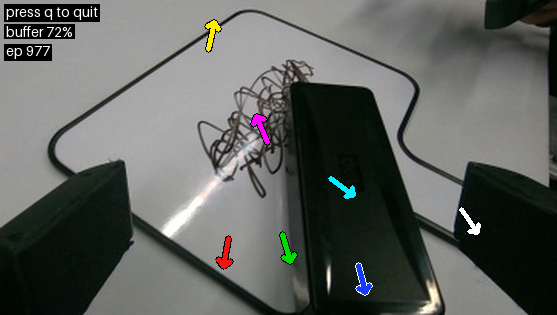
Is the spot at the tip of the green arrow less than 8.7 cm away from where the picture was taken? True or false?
False.
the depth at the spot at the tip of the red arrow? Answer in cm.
14.8
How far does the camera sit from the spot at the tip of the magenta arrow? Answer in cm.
20.9
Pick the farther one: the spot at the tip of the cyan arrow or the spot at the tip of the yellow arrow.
spot at the tip of the yellow arrow
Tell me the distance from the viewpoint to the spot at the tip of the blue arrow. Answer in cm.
12.0
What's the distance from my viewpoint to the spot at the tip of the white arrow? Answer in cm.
8.4
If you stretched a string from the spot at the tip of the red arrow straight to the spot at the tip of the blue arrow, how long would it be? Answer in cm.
6.2
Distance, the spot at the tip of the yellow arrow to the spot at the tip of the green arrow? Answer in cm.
21.2
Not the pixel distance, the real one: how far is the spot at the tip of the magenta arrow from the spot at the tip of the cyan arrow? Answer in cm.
8.9
